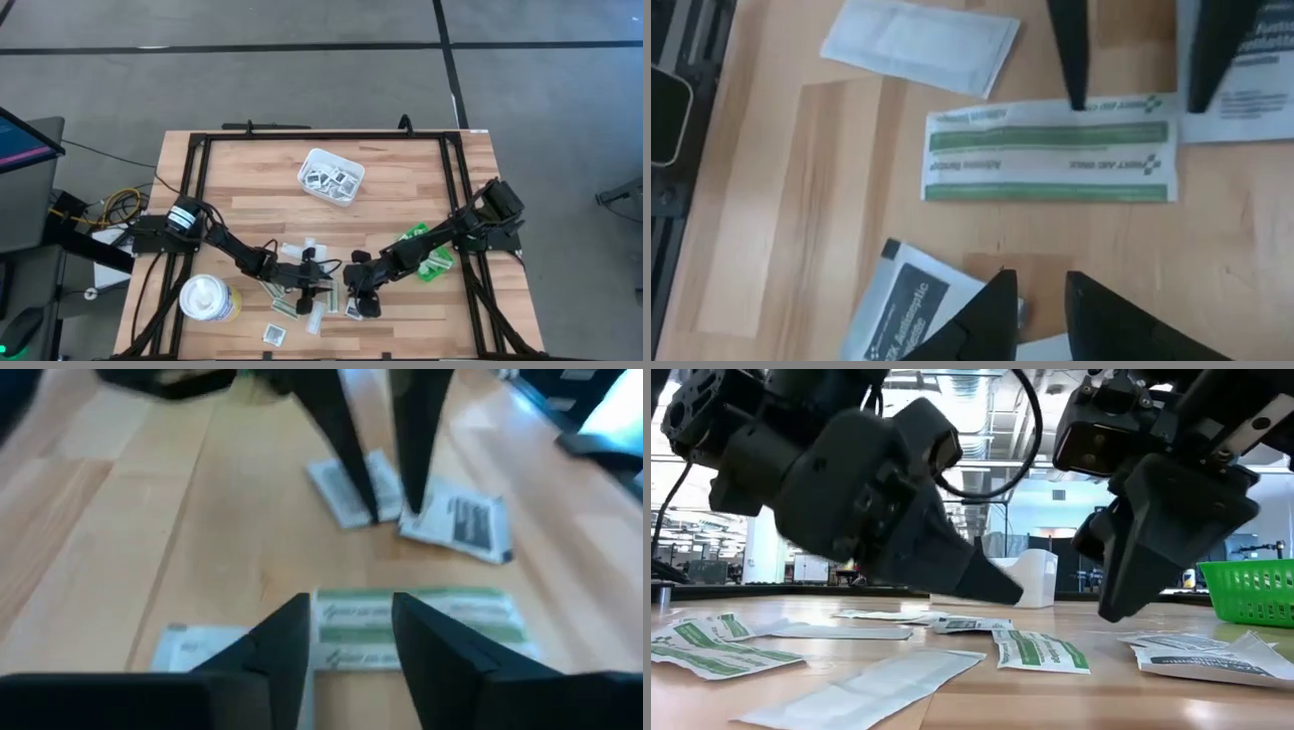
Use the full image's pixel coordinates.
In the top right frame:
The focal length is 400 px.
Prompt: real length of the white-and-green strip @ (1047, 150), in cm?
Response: 8.9 centimeters

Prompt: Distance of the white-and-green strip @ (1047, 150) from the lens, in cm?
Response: 13.6 centimeters

